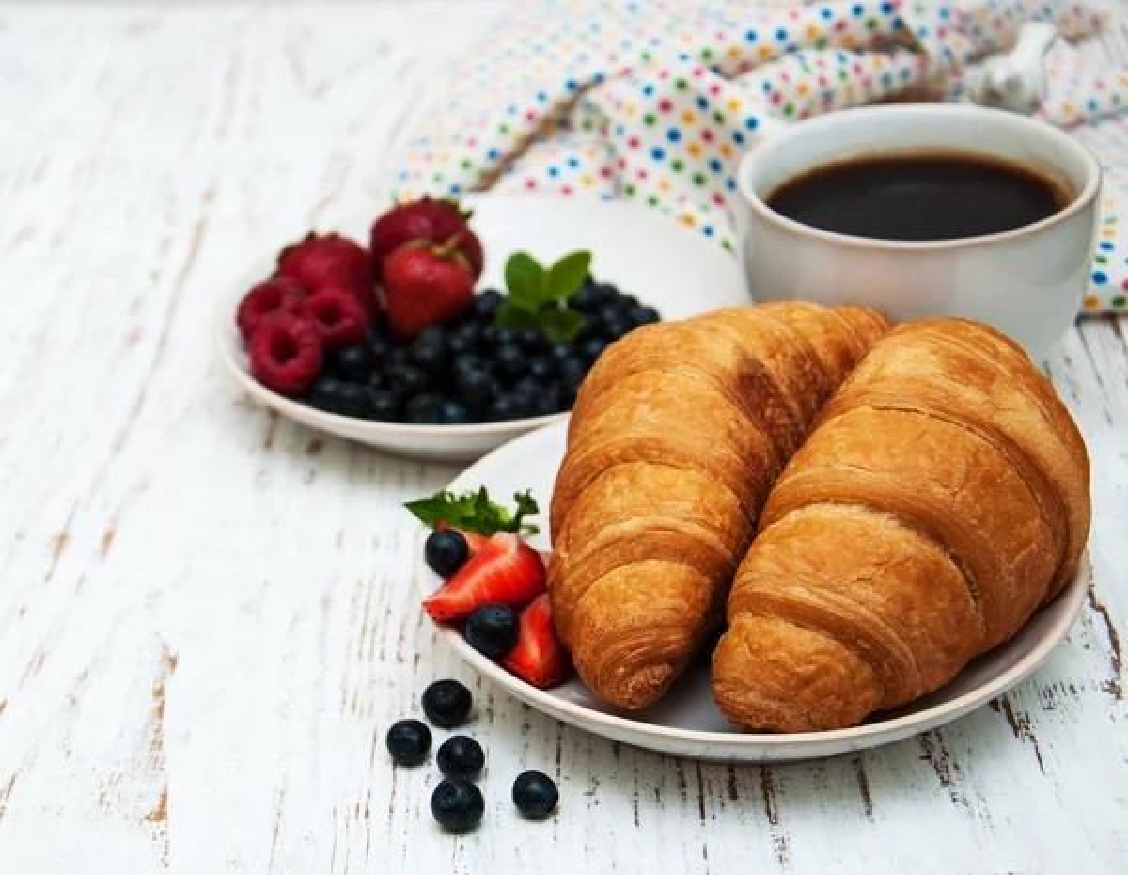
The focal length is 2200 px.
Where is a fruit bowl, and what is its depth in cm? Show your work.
Position in the image: (548, 238)
Edges: (258, 399), (702, 238)
Size in the image = √((702 - 258)² + (399 - 238)²) = 472 px
Real size ≈ 17.8 cm
Distance from the camera = focal length × real size / size in the image = 2200 × 17.8 / 472 = 83.0 cm
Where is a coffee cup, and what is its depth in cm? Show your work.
Position in the image: (927, 270)
Edges: (739, 202), (1093, 239)
Size in the image = √((1093 - 739)² + (239 - 202)²) = 356 px
Real size ≈ 10.9 cm
Distance from the camera = focal length × real size / size in the image = 2200 × 10.9 / 356 = 67.4 cm
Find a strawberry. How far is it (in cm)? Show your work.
Position in the image: (491, 578)
Edges: (425, 610), (538, 556)
Size in the image = √((538 - 425)² + (610 - 556)²) = 125 px
Real size ≈ 3.5 cm
Distance from the camera = focal length × real size / size in the image = 2200 × 3.5 / 125 = 61.6 cm
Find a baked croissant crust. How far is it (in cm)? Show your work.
Position in the image: (905, 533)
Edges: (754, 725), (1033, 367)
Size in the image = √((1033 - 754)² + (725 - 367)²) = 454 px
Real size ≈ 11.4 cm
Distance from the camera = focal length × real size / size in the image = 2200 × 11.4 / 454 = 55.2 cm
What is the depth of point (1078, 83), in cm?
89.1
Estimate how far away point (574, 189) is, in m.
0.893
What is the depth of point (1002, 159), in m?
0.714
